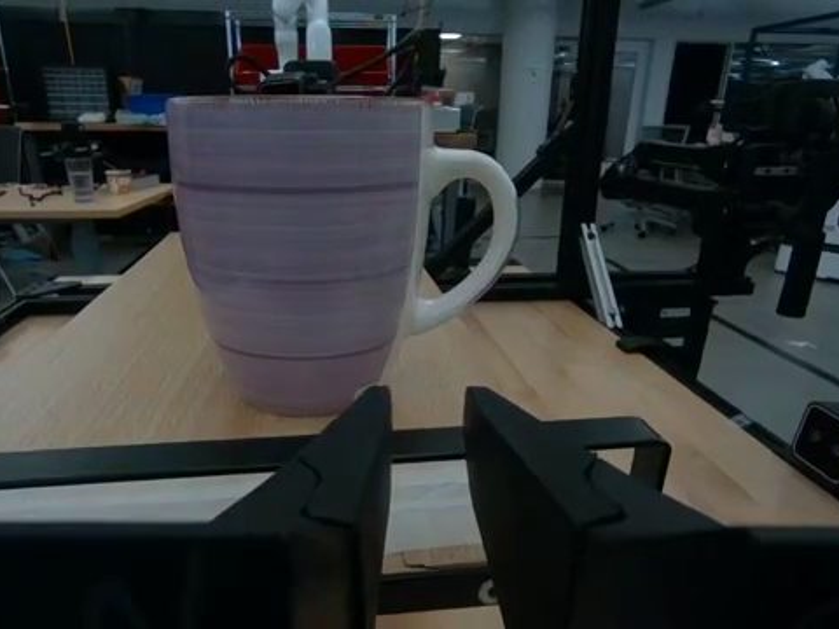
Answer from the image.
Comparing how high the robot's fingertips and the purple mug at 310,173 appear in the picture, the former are lower.
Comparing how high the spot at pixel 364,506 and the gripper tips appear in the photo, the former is lower.
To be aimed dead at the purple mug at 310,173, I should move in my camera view up.
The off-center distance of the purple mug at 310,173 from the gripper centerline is 3.2cm left.
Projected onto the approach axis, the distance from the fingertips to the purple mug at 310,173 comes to 6.9cm.
